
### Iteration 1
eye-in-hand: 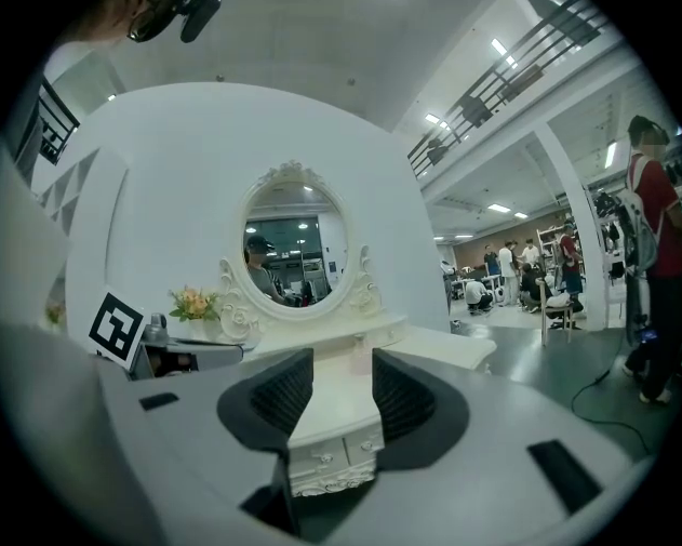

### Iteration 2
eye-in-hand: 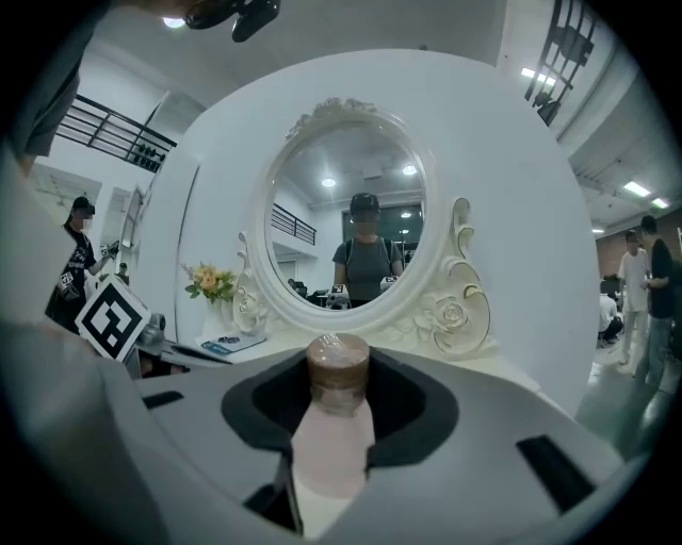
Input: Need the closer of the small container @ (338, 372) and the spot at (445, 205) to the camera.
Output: the small container @ (338, 372)
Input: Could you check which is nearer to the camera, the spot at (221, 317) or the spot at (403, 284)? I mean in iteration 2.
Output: the spot at (403, 284)
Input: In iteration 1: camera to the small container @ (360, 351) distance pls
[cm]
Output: about 42.0 centimeters
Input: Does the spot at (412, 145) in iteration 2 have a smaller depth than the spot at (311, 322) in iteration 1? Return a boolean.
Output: true
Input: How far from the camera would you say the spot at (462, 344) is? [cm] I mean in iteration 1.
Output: about 41.6 centimeters
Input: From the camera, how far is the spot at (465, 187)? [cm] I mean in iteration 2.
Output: about 26.8 centimeters
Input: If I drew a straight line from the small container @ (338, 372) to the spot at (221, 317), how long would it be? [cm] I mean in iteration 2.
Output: about 56.4 centimeters
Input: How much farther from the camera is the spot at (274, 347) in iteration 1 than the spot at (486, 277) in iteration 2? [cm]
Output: 21.7 centimeters
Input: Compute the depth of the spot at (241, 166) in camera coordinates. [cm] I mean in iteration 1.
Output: about 59.3 centimeters
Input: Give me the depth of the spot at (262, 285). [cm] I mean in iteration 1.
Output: about 61.4 centimeters
